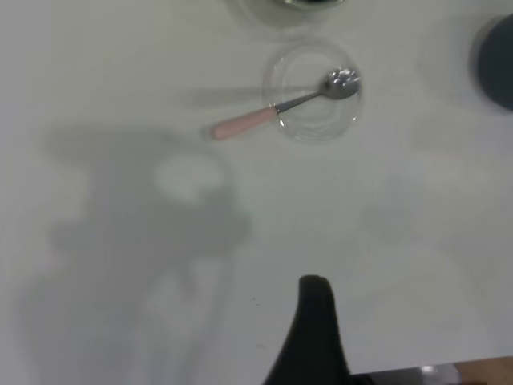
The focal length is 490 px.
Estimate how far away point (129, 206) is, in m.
0.409
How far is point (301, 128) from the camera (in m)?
0.437
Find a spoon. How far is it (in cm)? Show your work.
Pixel: (341, 84)
Edge pixels: (214, 126), (360, 77)
Size in pixels = √((360 - 214)² + (126 - 77)²) = 154 px
Actual size ≈ 13.9 cm
Distance from the camera = focal length × actual size / size in pixels = 490 × 13.9 / 154 = 44.2 cm
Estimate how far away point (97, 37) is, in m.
0.398
